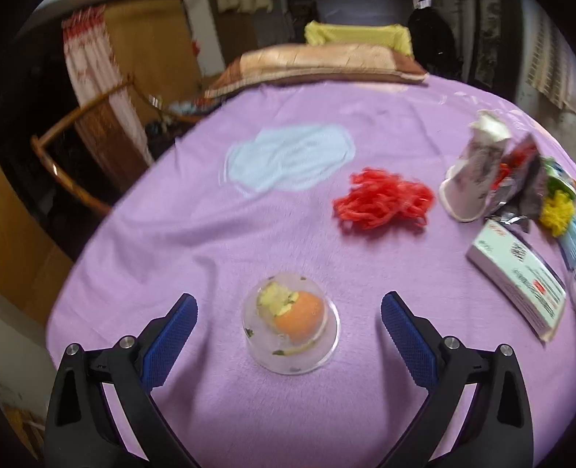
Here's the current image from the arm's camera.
(1) At which pixel can you see a tipped paper cup, and how far away, in millimeters?
Solution: (476, 172), 120 millimeters
(2) Which sits closer to the camera, pixel (408, 107) or pixel (184, 396), in this frame? Reply in plain English.
Solution: Between pixel (408, 107) and pixel (184, 396), the one that comes first in depth is pixel (184, 396).
(3) distance camera the purple cloth at pixel (180, 223)
Reply in plain English.
Solution: The purple cloth at pixel (180, 223) sits 188 millimeters from the camera.
